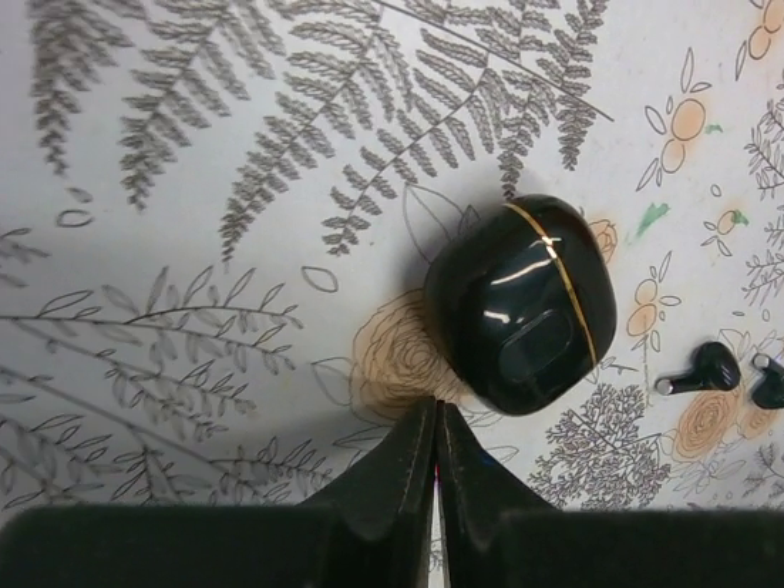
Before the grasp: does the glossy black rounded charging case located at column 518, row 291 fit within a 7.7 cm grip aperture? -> yes
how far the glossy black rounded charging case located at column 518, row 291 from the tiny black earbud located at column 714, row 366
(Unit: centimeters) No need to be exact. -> 12 cm
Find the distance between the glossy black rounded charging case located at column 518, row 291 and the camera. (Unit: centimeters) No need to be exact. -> 12 cm
